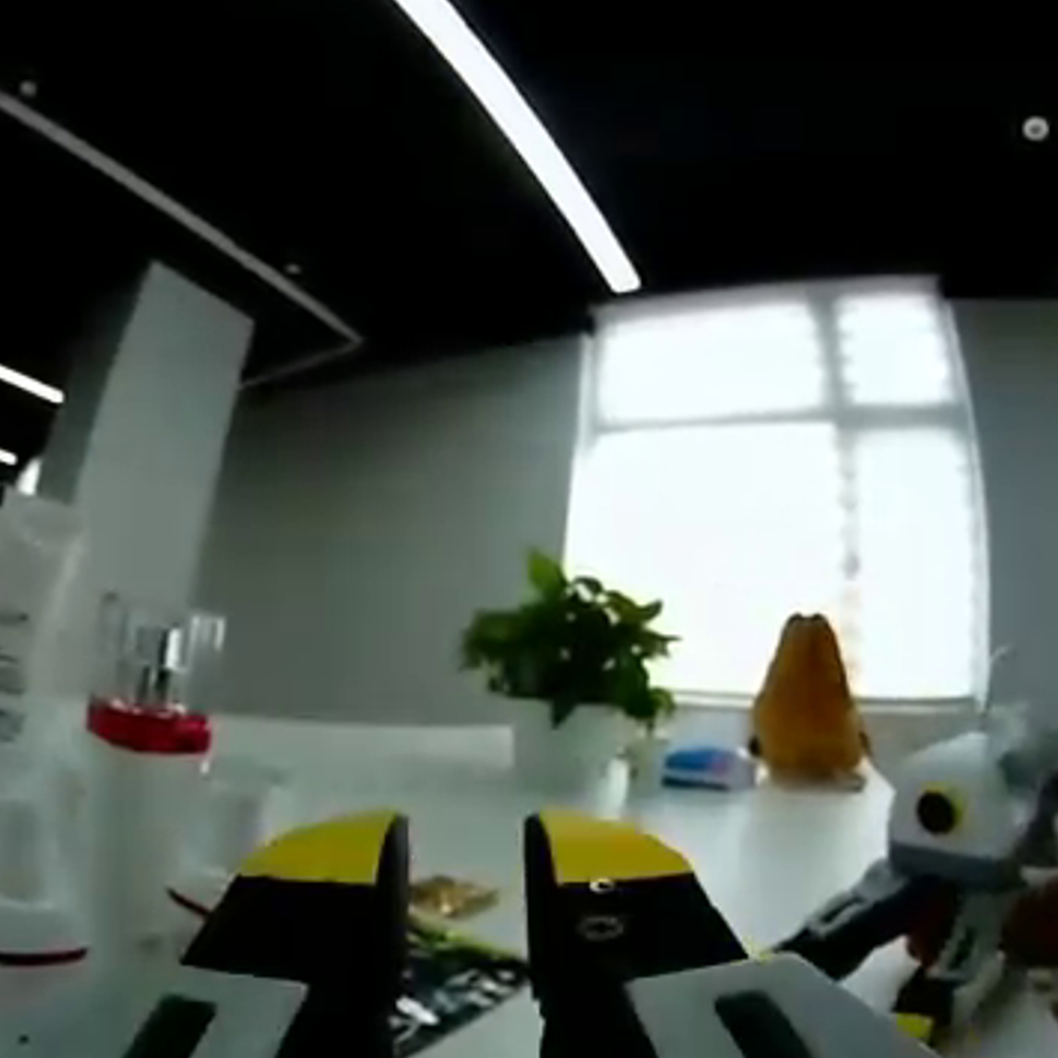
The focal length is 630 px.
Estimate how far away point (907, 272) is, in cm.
211.7
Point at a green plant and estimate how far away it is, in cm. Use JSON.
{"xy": [582, 645], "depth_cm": 96.5}
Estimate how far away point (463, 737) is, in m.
1.445
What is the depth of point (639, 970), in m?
0.061
